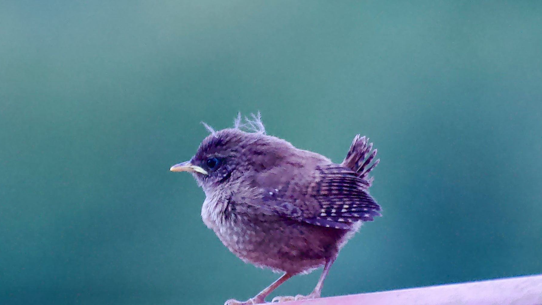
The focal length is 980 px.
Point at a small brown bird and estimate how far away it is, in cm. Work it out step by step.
Pixel: (281, 199)
Edges: (174, 165), (357, 228)
Span in the image = √((357 − 174)² + (228 − 165)²) = 194 px
Real span ≈ 7.6 cm
Depth = focal length × real span ÷ span in the image = 980 × 7.6 ÷ 194 = 38.4 cm
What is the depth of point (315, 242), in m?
0.38
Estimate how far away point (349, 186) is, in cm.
39.1
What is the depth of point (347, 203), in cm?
38.0
